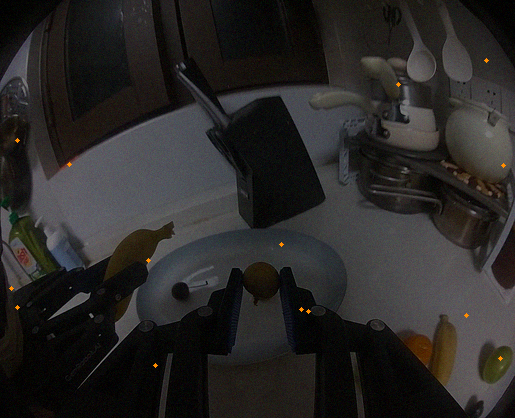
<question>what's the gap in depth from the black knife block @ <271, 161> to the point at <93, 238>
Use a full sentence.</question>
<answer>Depth-wise, the point at <93, 238> exceeds the black knife block @ <271, 161> by 6.1 centimeters.</answer>
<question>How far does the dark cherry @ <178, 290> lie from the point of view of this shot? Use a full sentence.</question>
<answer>The estimated depth of the dark cherry @ <178, 290> from the camera is 25.4 centimeters.</answer>
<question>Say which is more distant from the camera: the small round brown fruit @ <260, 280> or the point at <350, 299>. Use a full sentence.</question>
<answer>Between the small round brown fruit @ <260, 280> and the point at <350, 299>, the object deeper in the scene is the point at <350, 299>.</answer>
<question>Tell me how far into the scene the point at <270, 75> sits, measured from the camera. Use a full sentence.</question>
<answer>Measured from the camera, the point at <270, 75> is 38.0 centimeters away.</answer>
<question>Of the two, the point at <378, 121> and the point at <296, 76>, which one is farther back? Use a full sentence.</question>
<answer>Seen from the camera, of the point at <378, 121> and the point at <296, 76> the further one is the point at <296, 76>.</answer>
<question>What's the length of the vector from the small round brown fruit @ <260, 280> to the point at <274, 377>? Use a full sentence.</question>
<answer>The small round brown fruit @ <260, 280> and the point at <274, 377> are 14.5 centimeters apart.</answer>
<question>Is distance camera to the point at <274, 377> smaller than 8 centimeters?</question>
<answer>No.</answer>
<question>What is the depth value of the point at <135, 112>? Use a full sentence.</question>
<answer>The range from the camera to the point at <135, 112> is 29.9 centimeters.</answer>
